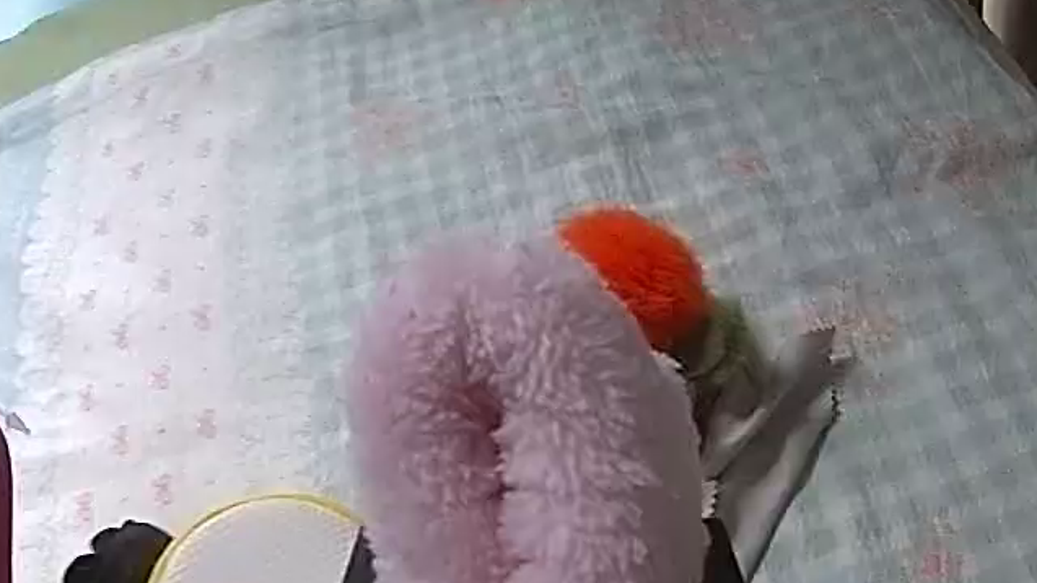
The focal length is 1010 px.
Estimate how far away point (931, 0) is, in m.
0.47
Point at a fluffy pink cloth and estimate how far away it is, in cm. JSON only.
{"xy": [518, 422], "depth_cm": 9.6}
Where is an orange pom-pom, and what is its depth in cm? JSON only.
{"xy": [645, 261], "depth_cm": 36.8}
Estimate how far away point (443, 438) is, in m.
0.10
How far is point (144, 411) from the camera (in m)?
0.46
